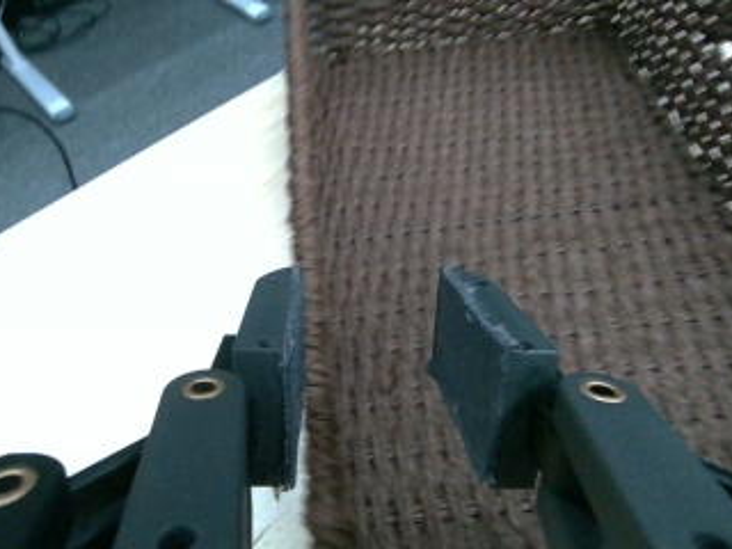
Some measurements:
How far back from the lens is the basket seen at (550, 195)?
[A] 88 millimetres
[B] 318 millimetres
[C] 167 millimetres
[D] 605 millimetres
[B]
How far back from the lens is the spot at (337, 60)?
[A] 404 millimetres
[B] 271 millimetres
[A]
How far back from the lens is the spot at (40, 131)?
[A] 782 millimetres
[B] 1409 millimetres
[B]
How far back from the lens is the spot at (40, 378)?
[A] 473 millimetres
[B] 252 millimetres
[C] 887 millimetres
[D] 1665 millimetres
[B]
